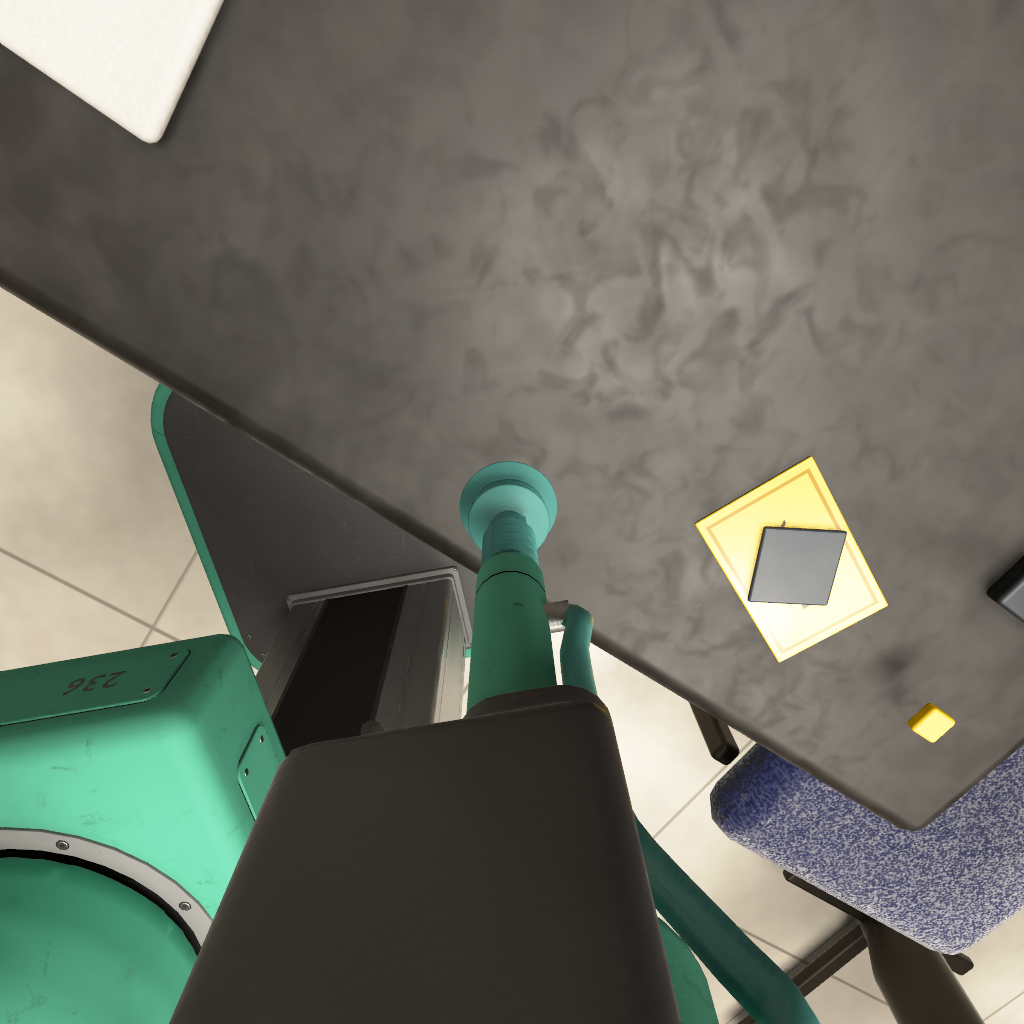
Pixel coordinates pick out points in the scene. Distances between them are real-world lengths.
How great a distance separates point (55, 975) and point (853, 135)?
564mm

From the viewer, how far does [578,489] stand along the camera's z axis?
1.545 ft

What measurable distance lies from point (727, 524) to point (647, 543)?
0.057 metres

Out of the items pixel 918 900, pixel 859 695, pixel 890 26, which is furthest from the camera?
pixel 918 900

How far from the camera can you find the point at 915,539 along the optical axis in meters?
0.491

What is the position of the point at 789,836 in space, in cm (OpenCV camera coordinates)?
(35.6, 41.7, 88.0)

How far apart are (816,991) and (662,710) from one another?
3.447 ft

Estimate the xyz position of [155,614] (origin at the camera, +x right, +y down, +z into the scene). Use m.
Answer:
(-0.707, 0.203, 1.359)

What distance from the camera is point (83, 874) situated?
0.306 metres

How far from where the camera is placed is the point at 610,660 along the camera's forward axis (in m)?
1.426

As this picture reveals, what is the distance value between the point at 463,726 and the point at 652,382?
16.03 inches

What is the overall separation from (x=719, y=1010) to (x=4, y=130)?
2307 millimetres

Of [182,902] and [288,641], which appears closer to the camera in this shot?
[182,902]

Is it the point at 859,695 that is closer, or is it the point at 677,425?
the point at 677,425

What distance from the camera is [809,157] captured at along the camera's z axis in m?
0.397

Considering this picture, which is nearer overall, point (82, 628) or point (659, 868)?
point (659, 868)

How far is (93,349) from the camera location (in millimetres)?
1165

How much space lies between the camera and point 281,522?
3.317ft

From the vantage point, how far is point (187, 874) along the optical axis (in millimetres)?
319

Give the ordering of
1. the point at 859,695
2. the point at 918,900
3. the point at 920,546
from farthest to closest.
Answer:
the point at 918,900 > the point at 859,695 > the point at 920,546

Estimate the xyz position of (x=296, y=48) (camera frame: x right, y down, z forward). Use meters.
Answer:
(-0.117, -0.251, 0.371)

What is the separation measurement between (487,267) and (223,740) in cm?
29.7

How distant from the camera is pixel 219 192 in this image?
1.301 feet
